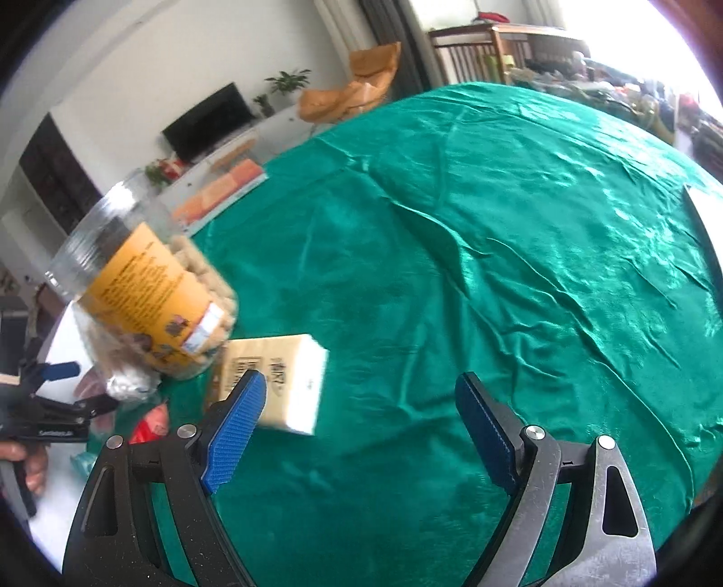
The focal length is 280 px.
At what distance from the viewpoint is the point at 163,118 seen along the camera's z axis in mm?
2161

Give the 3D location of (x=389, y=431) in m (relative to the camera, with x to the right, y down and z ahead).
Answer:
(0.015, 0.066, 0.124)

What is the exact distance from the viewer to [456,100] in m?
0.40

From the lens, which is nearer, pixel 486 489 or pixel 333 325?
pixel 486 489

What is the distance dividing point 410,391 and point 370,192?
207mm

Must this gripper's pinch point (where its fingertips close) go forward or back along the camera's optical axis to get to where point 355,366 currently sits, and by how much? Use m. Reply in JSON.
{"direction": "forward", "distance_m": 0.026}

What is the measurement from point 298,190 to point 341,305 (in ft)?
0.73

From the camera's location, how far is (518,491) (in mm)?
47

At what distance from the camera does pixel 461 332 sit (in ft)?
0.47

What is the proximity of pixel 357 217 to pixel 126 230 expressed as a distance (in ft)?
0.63

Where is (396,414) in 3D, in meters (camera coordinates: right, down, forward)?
(0.019, 0.058, 0.129)

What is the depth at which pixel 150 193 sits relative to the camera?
5.71 inches

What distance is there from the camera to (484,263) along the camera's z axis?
0.540 ft

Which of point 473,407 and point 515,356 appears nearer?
point 473,407

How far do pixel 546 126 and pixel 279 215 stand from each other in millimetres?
374

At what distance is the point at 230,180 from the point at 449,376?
1.682 ft

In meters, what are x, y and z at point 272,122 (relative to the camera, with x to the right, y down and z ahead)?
(-0.956, -1.974, 2.534)

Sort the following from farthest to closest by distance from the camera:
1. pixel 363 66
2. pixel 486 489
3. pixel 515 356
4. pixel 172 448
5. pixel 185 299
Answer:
pixel 363 66
pixel 185 299
pixel 515 356
pixel 486 489
pixel 172 448

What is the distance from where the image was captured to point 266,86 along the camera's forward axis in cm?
242.5

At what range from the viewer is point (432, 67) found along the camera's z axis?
1.92 m

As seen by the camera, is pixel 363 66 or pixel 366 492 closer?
pixel 366 492

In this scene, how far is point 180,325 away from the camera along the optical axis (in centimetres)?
16.9

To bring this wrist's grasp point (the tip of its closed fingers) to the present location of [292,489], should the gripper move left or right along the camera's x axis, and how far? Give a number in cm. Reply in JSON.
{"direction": "left", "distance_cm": 3.6}

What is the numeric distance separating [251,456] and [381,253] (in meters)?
0.17

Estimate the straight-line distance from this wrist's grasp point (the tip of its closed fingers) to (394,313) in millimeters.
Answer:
52

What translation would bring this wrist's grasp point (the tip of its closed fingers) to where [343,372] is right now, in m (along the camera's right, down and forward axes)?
(-0.010, 0.006, 0.026)

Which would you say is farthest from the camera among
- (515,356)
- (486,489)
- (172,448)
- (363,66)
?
(363,66)
